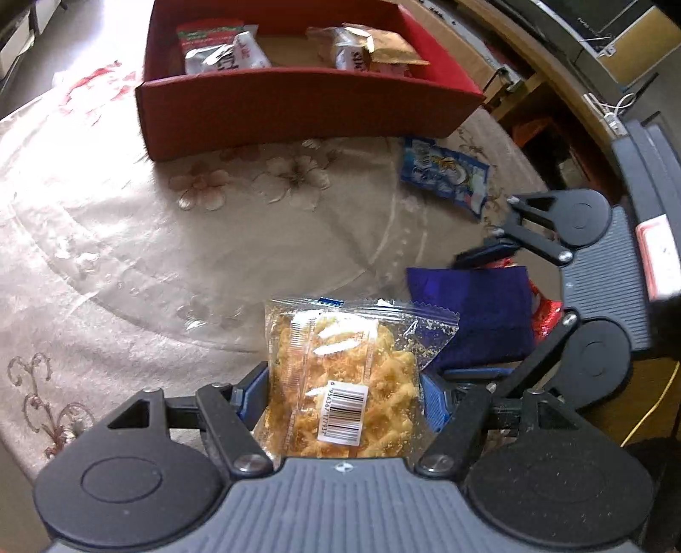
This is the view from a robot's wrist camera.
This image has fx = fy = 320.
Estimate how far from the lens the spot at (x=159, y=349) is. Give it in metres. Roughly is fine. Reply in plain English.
The spot at (x=159, y=349) is at a depth of 0.15 m.
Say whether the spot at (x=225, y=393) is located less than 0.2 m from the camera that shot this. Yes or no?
Yes
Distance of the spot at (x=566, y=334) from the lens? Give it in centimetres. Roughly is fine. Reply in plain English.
The camera is separated from the spot at (x=566, y=334) by 14 cm.
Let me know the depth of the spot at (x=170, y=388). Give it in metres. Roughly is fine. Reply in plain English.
The distance from the camera to the spot at (x=170, y=388) is 0.15 m.
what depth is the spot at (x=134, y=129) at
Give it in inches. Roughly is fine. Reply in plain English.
The camera sees the spot at (x=134, y=129) at a depth of 7 in.
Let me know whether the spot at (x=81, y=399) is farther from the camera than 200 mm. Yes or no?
No
